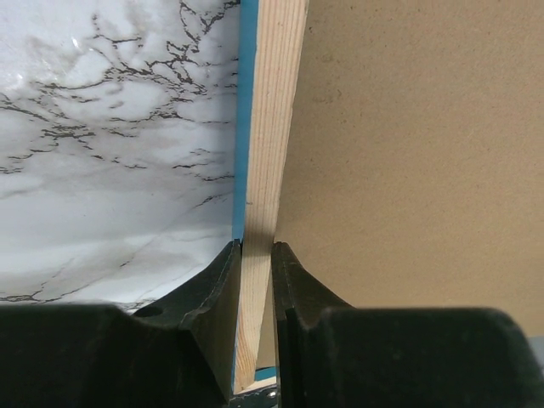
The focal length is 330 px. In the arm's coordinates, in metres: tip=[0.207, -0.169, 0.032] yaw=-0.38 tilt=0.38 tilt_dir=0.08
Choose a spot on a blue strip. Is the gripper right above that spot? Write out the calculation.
Blue strip: pixel (246, 74)
Where the gripper would land: (254, 237)
Error right in the picture ≈ 0.002 m
Error up in the picture ≈ 0.072 m
Picture right, in the arm's axes = (cos(yaw), sin(yaw)) = (cos(-0.38), sin(-0.38)) = (0.929, -0.371)
Picture up, in the arm's axes = (-sin(yaw), cos(yaw)) = (0.371, 0.929)
Move = error right · picture right + error up · picture up = 0.002 · (0.929, -0.371) + 0.072 · (0.371, 0.929) = (0.029, 0.066) m
Goal = tip + move = (0.207, -0.169) + (0.029, 0.066) = (0.236, -0.103) m
Distance to move = √(0.029² + 0.066²) = 0.072 m
Lined up (within 0.02 m)? 0.072 ≥ 0.02, so no
